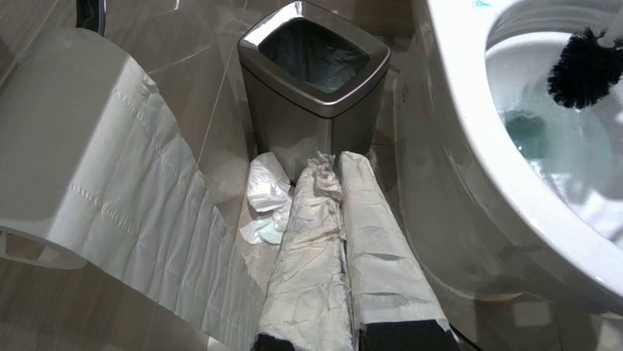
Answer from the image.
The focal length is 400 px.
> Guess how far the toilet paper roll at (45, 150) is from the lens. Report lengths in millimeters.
171
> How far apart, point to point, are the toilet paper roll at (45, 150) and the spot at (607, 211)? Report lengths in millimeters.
613
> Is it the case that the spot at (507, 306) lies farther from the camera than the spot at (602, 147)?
yes
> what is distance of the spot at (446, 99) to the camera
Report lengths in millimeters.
459
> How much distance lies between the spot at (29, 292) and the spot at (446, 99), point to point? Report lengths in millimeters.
438
